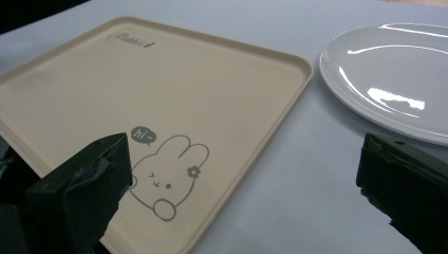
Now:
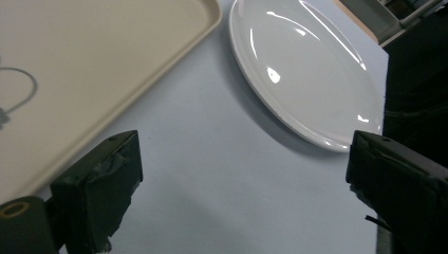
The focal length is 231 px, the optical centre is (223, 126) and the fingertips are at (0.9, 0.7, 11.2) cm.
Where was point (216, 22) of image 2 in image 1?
[309, 76]
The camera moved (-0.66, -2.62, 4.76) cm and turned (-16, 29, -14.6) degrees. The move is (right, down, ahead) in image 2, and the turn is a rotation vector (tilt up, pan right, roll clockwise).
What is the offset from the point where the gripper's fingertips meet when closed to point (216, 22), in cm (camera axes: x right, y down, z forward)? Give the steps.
Same point in image 1: (309, 76)
Lens distortion: small
With the camera's turn undone = (309, 76) rotated by (16, -29, 14.6) degrees = (209, 18)
Parallax in x = 209 - 216 = -7 px, too small to triangulate
Estimated depth ≈ 20.2 cm
Right of the camera = (x - centre x) × depth / focal length = (216 - 223) × 20.2 / 231 = -0.6 cm
Down from the camera = (y - centre y) × depth / focal length = (22 - 126) × 20.2 / 231 = -9.1 cm
Offset = (right, down, depth) - fingertips = (-0.6, -9.1, 20.2) - (0.9, 0.7, 11.2) = (-1.5, -9.8, 9.0) cm
Between the fingers? no
